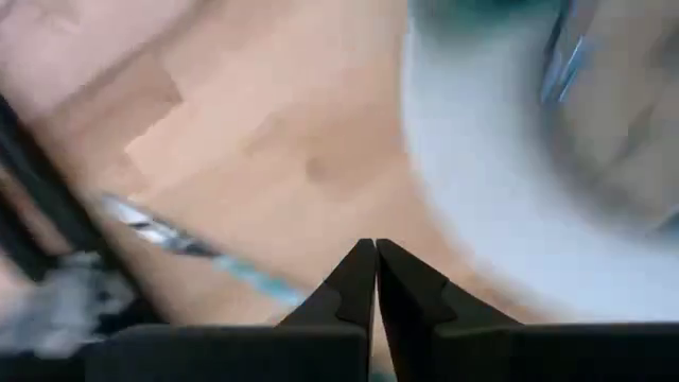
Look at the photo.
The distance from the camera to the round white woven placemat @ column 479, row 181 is 25 centimetres.
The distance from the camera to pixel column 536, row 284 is 26 centimetres.
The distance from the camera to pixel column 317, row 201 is 26 centimetres.
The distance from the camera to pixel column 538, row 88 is 23 centimetres.
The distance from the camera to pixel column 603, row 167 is 23 centimetres.
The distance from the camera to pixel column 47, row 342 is 21 centimetres.
